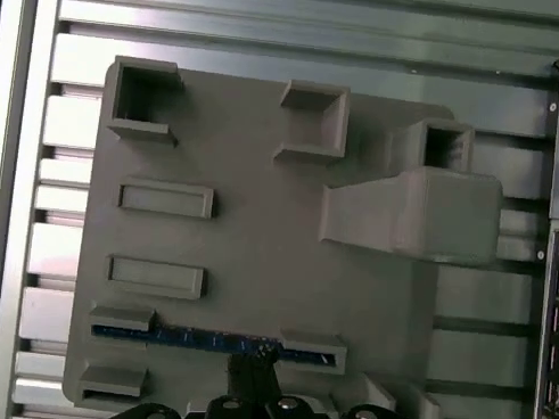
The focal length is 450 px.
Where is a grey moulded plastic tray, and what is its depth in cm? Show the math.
Pixel: (282, 216)
Opposite edges: (84, 228), (436, 278)
Apparent span = √((436 − 84)² + (278 − 228)²) = 356 px
Physical span ≈ 21.6 cm
Depth = focal length × physical span / apparent span = 450 × 21.6 / 356 = 27.3 cm
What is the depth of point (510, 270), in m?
0.284
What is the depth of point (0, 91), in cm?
27.7
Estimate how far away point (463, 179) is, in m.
0.136
